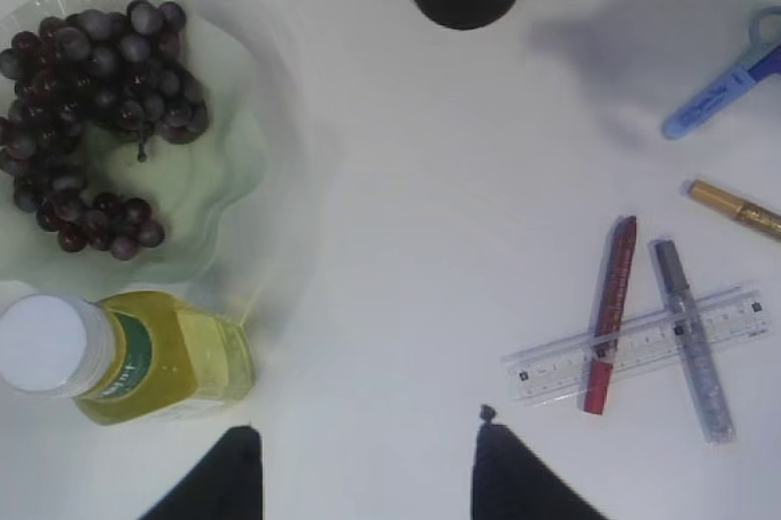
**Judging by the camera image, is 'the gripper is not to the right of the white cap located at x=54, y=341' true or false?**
False

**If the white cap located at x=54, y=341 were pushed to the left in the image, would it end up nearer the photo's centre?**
No

